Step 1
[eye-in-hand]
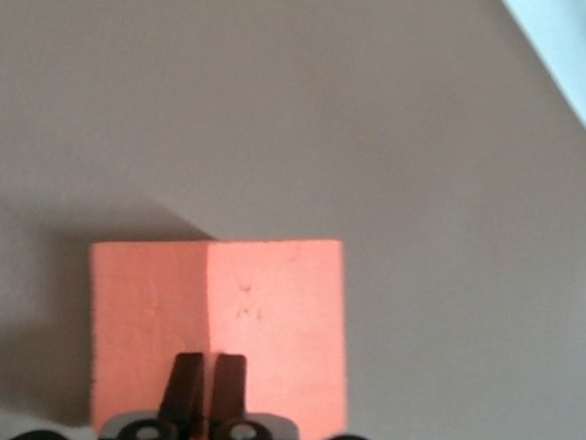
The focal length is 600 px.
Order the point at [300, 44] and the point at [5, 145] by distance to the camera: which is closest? the point at [5, 145]
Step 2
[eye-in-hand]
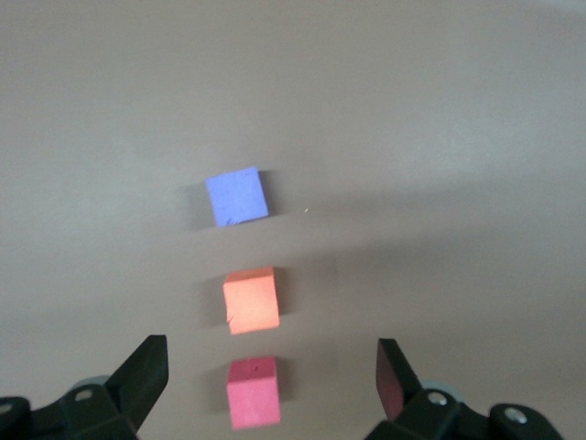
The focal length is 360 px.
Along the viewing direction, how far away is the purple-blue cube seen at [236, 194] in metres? 0.414 m
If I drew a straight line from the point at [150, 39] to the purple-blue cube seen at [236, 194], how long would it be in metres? 0.234 m
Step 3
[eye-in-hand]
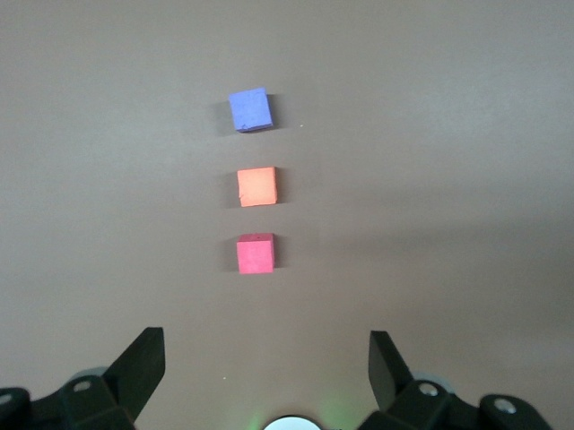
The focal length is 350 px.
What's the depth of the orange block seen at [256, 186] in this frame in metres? 0.589 m
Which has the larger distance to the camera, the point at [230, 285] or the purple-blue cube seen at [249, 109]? the point at [230, 285]
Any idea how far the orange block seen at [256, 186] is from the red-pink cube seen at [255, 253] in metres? 0.119 m
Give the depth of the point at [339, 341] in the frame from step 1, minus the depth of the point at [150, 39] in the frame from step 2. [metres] -0.247 m
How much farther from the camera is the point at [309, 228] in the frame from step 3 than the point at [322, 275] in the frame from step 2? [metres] 0.174 m
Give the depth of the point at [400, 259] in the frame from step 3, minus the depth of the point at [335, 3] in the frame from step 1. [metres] 0.384 m
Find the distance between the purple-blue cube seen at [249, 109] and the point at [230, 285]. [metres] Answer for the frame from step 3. 0.334 m
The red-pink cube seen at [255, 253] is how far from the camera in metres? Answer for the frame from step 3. 0.614 m
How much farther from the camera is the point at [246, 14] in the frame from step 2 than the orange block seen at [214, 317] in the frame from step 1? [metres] 0.295 m
